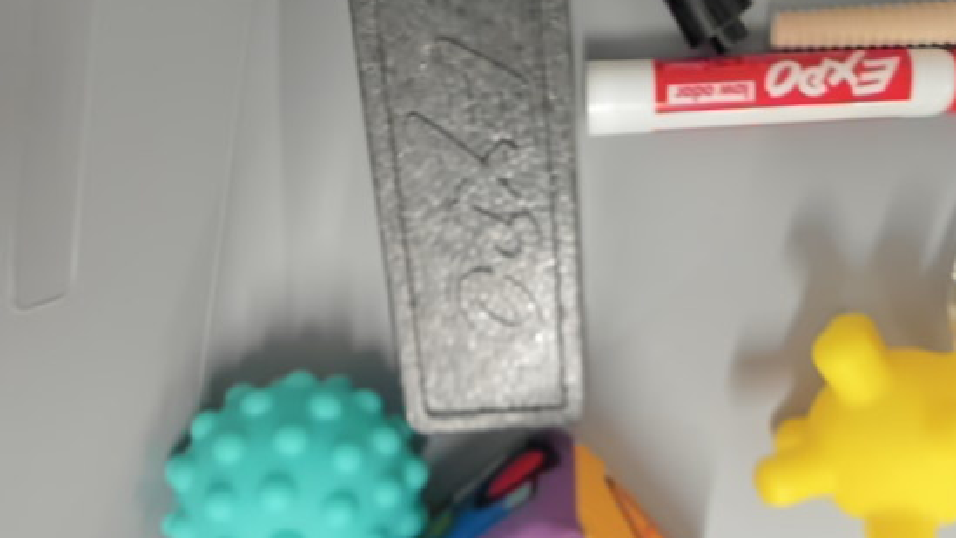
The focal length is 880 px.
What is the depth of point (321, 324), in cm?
25.6
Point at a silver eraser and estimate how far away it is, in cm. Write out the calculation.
Pixel: (462, 25)
Edges: (376, 190), (573, 178)
Apparent size = √((573 - 376)² + (190 - 178)²) = 197 px
Real size ≈ 4.9 cm
Depth = focal length × real size / apparent size = 880 × 4.9 / 197 = 21.9 cm
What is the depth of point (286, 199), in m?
0.244
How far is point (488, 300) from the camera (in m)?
0.230
